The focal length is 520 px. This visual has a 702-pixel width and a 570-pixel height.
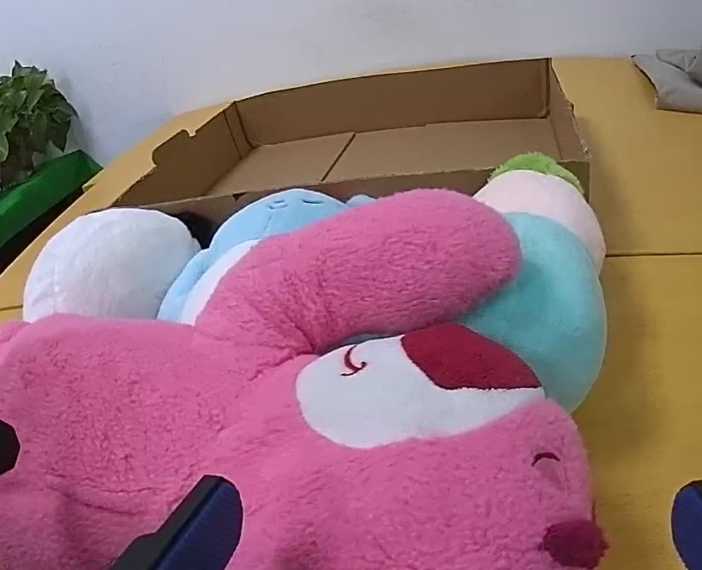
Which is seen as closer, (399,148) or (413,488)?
(413,488)

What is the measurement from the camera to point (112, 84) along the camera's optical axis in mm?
1192

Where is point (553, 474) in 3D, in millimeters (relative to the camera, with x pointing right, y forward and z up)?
(53, 124, -51)

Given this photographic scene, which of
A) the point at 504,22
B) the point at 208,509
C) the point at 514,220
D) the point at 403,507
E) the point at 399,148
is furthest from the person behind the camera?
the point at 504,22

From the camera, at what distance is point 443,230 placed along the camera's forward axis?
18.3cm

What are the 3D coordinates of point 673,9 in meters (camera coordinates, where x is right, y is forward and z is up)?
(0.635, 0.812, 0.606)

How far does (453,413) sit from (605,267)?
274mm

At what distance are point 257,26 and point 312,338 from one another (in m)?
1.067

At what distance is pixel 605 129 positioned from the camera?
57.7 centimetres

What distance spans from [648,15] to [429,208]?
1.019m

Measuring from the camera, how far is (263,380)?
0.577 ft

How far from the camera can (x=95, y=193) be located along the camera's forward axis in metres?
0.843

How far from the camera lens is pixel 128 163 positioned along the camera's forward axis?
3.105 ft

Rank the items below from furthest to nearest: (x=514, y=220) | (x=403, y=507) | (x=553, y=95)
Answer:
(x=553, y=95) → (x=514, y=220) → (x=403, y=507)

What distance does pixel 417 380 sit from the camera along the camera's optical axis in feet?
0.487

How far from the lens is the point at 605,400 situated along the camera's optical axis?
0.843ft

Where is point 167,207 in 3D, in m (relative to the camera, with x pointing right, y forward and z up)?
(-0.157, 0.416, 0.066)

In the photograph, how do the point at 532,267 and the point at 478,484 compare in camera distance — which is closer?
the point at 478,484

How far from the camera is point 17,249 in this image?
114.2cm

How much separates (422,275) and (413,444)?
0.227ft

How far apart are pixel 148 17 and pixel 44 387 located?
47.03 inches

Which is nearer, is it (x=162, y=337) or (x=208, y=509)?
(x=208, y=509)

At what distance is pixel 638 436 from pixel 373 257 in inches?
6.80
